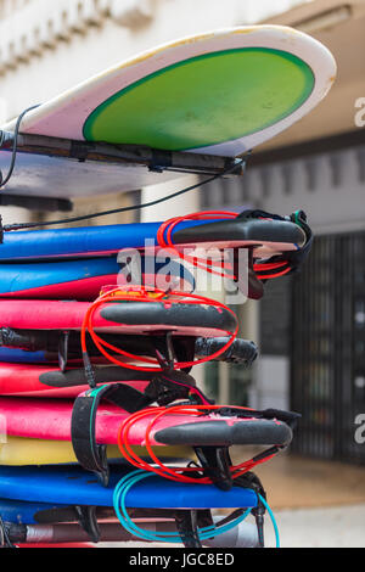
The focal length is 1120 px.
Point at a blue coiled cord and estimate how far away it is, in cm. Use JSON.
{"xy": [170, 534], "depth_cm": 262.9}
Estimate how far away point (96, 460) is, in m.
2.523
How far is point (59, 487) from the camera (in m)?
2.646
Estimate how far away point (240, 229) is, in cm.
249.7
